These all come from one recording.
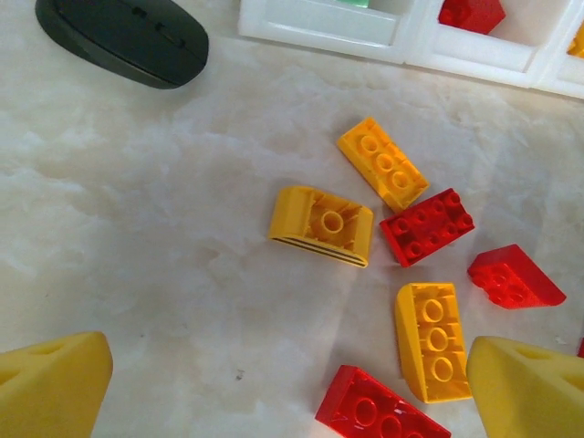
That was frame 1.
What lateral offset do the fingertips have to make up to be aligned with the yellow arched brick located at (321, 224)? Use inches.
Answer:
0.7 inches right
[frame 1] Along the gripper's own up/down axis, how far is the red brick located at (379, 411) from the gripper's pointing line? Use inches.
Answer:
3.7 inches down
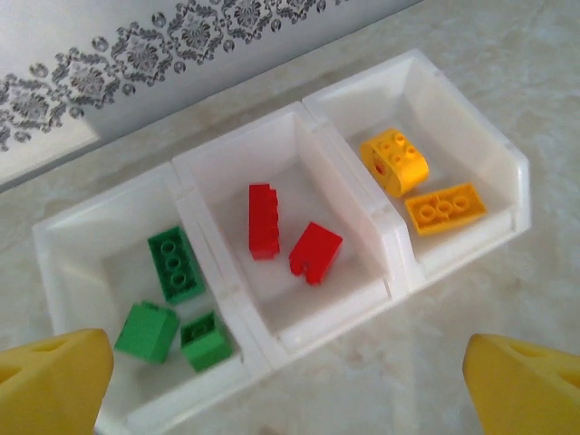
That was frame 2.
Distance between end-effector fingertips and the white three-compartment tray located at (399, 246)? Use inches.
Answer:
7.3 inches
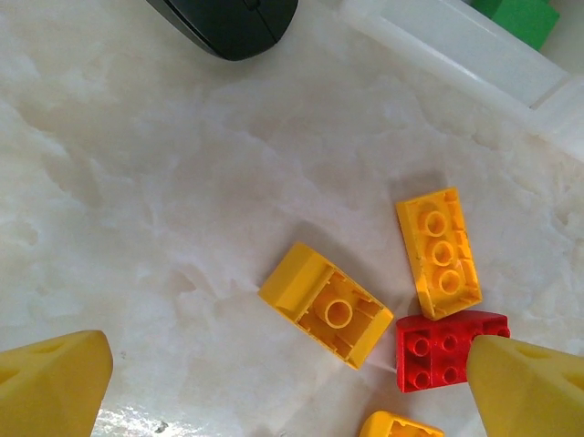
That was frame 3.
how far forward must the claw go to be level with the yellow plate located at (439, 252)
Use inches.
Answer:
3.7 inches
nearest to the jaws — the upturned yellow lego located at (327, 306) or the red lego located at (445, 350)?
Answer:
The upturned yellow lego
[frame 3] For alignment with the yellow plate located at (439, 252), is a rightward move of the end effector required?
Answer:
Yes
